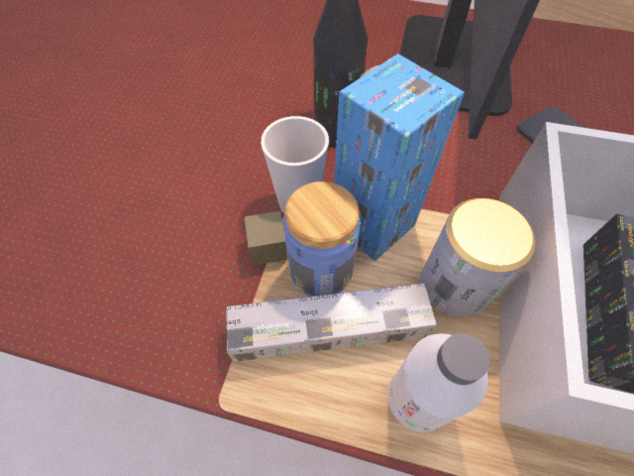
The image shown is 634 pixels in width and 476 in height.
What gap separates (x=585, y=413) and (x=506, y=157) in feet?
1.133

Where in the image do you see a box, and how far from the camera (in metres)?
[391, 146], 0.310 metres

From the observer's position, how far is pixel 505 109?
0.571 metres

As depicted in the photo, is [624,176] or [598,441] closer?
[598,441]

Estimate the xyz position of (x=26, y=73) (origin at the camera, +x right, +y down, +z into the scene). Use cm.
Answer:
(-44.9, -25.3, 62.8)

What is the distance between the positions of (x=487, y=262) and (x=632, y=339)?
143 mm

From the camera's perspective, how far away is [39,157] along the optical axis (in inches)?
21.16

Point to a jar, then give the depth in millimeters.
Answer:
(321, 237), 332 millimeters

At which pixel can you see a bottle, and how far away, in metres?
(439, 381), 0.271 metres

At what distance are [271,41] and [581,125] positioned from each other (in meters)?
0.483

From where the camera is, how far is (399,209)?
0.392 meters

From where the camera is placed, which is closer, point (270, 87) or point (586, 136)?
point (586, 136)

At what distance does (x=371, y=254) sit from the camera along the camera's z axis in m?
0.446

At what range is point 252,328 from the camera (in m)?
0.374

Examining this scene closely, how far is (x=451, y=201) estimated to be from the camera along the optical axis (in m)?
0.499

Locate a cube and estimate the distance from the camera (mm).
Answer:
[265, 238], 422 mm

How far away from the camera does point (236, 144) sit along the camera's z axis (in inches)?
21.63

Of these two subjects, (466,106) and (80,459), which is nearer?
(466,106)

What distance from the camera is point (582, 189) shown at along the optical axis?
44.5cm

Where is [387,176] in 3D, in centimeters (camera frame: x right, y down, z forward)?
(5.9, -5.1, 33.7)

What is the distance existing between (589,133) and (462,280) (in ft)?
0.639
